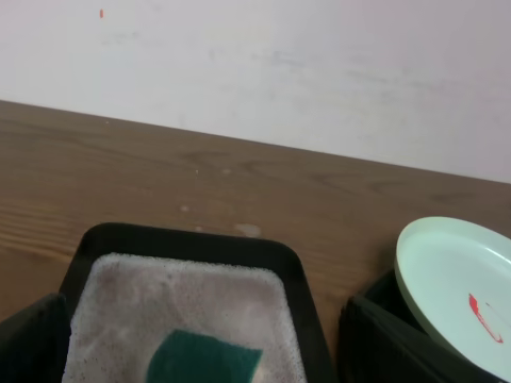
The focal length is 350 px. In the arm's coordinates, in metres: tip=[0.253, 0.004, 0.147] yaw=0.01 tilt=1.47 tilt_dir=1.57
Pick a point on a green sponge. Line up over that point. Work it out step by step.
Green sponge: at (202, 357)
Going straight down, the gripper lands: below the image
Gap right in the image ≈ 0.019 m
Gap up in the image ≈ 0.069 m
Image right, in the arm's axes = (cos(yaw), sin(yaw)) = (cos(0.01), sin(0.01)) = (1.000, 0.010)
Image up, in the arm's axes = (-sin(yaw), cos(yaw)) = (-0.010, 1.000)
Move = gap right × image right + gap up × image up = 0.019 × (1.000, 0.010) + 0.069 × (-0.010, 1.000) = (0.018, 0.069) m
New position = tip + move = (0.253, 0.004) + (0.018, 0.069) = (0.271, 0.073) m
Length of the move = √(0.018² + 0.069²) = 0.071 m
Already lined up (within 0.02 m)? 0.071 ≥ 0.02, so no
